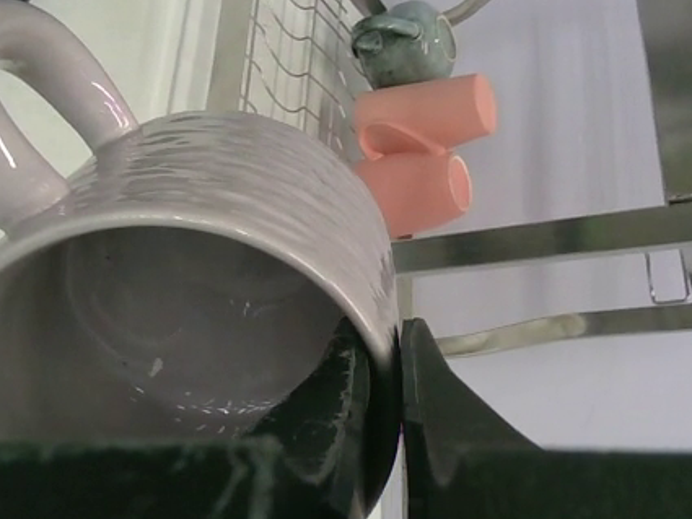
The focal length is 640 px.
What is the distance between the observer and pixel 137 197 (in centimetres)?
11.2

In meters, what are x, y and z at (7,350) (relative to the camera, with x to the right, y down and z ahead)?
(-0.072, 0.019, 0.139)

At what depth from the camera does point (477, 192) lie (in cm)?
74.1

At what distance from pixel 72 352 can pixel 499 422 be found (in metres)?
0.115

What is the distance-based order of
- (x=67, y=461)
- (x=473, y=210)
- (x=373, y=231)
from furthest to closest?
1. (x=473, y=210)
2. (x=373, y=231)
3. (x=67, y=461)

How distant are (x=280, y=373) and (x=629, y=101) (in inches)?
24.50

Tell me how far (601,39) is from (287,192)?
27.31 inches

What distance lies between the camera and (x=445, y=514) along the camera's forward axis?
45 millimetres

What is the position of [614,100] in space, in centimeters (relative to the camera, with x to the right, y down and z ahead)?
(29.7, -17.7, 67.9)

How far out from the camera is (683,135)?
0.938ft

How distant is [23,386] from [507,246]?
230 millimetres

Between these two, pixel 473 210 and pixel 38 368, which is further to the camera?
pixel 473 210

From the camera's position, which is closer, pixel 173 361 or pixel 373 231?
pixel 373 231

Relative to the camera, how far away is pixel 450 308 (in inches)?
28.68

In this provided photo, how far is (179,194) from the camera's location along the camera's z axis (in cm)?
11.3

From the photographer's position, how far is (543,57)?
2.418ft

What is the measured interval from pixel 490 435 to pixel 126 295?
12.0 centimetres

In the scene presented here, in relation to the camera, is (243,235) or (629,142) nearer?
(243,235)

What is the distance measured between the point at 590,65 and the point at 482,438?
2.360 ft

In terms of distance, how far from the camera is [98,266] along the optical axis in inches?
6.58

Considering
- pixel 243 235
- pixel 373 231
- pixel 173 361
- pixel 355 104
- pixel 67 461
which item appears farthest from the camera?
pixel 355 104

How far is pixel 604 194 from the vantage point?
25.99 inches

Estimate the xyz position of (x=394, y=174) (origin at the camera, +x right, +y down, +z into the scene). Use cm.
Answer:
(4.7, -8.1, 60.2)
